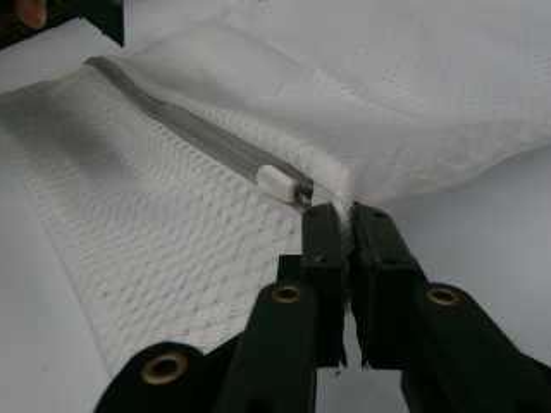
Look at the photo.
**i need the depth for the point at <293, 80>
[cm]**
23.7 cm.

**depth from camera for the point at <105, 62>
[cm]**
27.4 cm.

**Guess how far the point at <93, 353> is from the lens. [cm]**
14.4 cm.

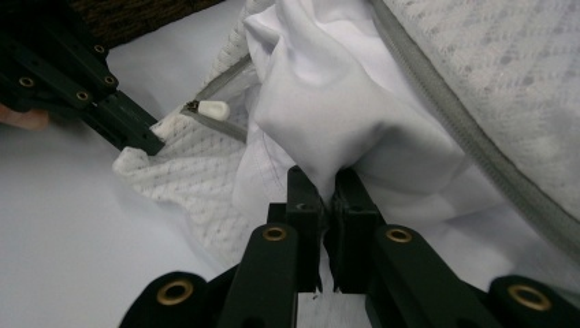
**i need the depth for the point at <69, 69>
[cm]**
16.5 cm.

**depth from camera for the point at <290, 231>
[cm]**
6.9 cm.

**Guess how far the point at <15, 101> is from the lens. [cm]**
14.3 cm.

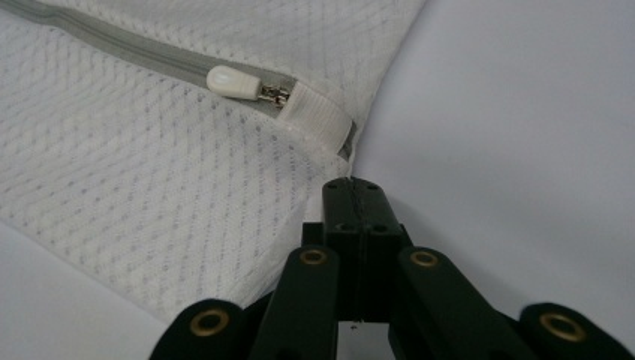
**i need the depth for the point at <108, 311>
[cm]**
10.7 cm.

**depth from camera for the point at <42, 342>
[cm]**
10.7 cm.

**Guess how far the point at <165, 237> is from the lens. [cm]**
10.0 cm.

